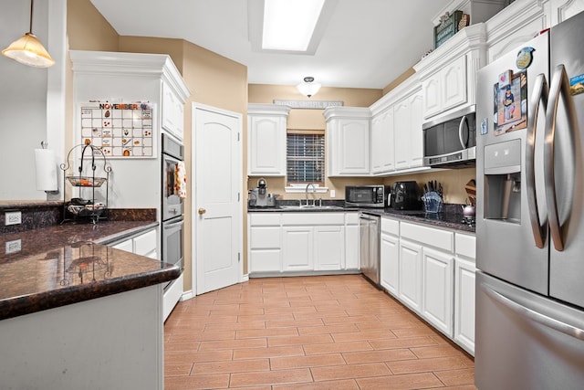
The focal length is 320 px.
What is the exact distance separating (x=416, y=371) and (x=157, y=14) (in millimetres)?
3546

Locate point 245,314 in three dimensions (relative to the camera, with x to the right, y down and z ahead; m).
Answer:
(-0.43, 1.09, 2.89)

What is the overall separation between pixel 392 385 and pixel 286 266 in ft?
7.72

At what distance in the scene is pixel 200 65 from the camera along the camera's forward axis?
351 centimetres

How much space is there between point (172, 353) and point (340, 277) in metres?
2.46

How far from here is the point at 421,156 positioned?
326 cm

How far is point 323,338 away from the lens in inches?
94.9

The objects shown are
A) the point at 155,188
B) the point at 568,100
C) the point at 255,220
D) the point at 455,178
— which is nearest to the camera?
the point at 568,100

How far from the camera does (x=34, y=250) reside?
1.20 meters

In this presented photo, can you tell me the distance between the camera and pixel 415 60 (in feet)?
12.9

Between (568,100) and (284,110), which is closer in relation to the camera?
(568,100)

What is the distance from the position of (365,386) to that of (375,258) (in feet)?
6.36

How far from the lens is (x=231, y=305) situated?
10.3 ft

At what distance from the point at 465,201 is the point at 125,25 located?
3763 mm

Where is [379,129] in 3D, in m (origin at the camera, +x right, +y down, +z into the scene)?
(1.19, -0.90, 4.32)

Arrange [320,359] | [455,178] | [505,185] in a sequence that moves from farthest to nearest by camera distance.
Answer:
[455,178] > [320,359] > [505,185]

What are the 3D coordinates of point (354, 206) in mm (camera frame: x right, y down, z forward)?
(879, 167, 4445)

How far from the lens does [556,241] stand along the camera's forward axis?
4.04 feet

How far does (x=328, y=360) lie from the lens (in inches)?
82.5

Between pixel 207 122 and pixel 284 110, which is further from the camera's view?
pixel 284 110

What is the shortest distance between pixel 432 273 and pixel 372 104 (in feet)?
9.92

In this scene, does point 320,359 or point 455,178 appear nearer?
point 320,359

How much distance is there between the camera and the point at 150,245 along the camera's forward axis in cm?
245
